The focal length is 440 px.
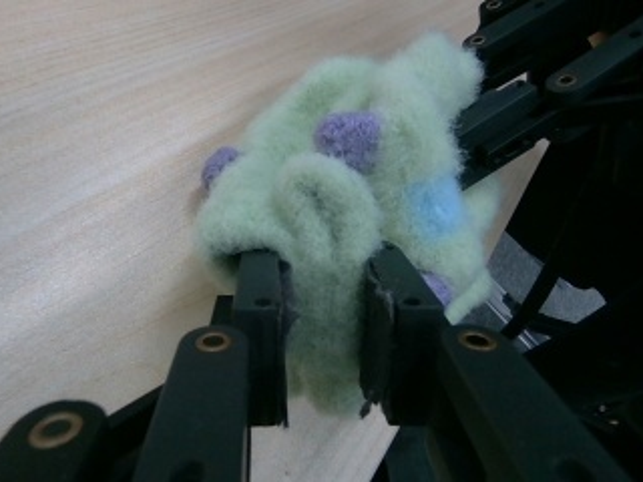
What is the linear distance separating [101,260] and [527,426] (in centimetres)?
10.1

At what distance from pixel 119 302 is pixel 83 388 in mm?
22

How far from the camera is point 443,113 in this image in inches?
4.46

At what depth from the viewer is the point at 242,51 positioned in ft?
0.577

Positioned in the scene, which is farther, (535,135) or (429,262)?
(535,135)

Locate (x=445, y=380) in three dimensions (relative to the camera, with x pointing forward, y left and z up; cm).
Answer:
(6.6, -1.8, -2.0)

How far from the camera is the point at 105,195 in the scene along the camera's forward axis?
11.8cm

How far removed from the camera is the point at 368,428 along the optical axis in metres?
0.130

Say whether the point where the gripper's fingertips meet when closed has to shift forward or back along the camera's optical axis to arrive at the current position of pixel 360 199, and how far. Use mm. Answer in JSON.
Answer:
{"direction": "back", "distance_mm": 23}

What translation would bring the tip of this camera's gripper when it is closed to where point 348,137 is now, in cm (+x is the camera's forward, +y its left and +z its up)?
(-2.1, -0.6, 2.9)

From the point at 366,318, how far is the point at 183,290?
0.182 feet

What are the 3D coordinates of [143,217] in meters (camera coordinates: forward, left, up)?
(0.121, 0.051, 0.007)

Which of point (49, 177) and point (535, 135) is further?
point (535, 135)

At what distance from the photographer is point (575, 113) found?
0.445 ft

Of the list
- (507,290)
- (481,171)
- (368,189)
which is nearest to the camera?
(368,189)

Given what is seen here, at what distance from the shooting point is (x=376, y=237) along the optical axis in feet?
0.309

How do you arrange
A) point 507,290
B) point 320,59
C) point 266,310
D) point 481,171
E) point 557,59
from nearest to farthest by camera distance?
point 266,310
point 481,171
point 557,59
point 320,59
point 507,290

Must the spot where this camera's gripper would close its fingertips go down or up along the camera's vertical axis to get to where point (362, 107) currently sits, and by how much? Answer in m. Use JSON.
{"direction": "up", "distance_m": 0.038}

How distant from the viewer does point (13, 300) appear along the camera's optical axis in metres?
0.094

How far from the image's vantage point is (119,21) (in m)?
0.148

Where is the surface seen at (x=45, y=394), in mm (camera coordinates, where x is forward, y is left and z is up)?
(90, 60, -34)

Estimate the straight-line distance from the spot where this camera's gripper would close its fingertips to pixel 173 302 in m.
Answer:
0.041

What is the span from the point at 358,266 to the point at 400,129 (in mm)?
31

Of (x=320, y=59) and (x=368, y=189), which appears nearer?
(x=368, y=189)

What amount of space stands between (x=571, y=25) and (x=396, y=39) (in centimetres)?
10.8

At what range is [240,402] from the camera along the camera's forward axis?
0.180ft

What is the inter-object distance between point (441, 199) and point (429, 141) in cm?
1.3
